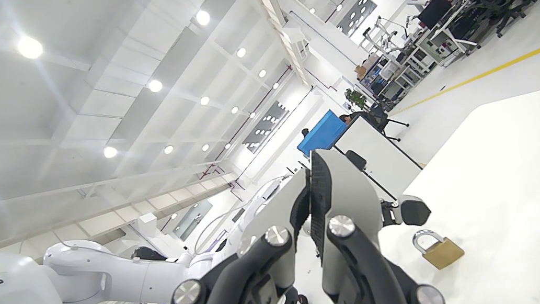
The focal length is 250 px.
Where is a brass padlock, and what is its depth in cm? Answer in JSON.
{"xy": [443, 253], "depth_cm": 33.7}
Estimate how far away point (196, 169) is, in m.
6.268
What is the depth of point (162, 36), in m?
3.236
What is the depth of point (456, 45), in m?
4.684
